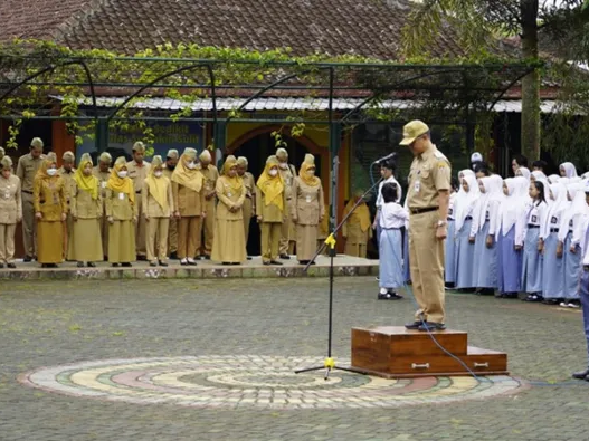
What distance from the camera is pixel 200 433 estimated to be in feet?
26.5

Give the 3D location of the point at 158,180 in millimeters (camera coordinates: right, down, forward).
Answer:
(-2524, -745, 24049)

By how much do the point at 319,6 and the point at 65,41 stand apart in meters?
8.13

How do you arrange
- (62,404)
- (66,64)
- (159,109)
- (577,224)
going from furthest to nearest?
(159,109) → (66,64) → (577,224) → (62,404)

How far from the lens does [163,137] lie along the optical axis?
2919cm

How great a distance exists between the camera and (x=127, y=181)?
23637mm

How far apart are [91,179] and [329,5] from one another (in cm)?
1410

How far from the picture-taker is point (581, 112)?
28.5 meters

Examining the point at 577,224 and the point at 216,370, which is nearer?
the point at 216,370

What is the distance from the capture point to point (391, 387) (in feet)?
34.3

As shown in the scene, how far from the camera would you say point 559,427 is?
857cm

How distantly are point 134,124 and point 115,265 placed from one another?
501 centimetres

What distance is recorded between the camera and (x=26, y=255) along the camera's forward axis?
79.5 feet

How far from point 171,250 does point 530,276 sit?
25.4 ft

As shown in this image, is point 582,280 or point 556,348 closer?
point 582,280

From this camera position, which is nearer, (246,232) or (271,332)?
(271,332)

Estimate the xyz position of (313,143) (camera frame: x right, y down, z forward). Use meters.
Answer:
(0.46, -1.85, 31.29)

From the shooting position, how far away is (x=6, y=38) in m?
32.1

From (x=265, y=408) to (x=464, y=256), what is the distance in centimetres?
1275

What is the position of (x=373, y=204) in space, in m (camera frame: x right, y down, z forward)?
(1.93, -0.38, 31.62)

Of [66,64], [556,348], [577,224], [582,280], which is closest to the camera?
[582,280]

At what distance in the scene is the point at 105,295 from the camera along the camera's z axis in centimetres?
1947

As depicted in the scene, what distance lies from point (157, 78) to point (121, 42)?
22.9ft
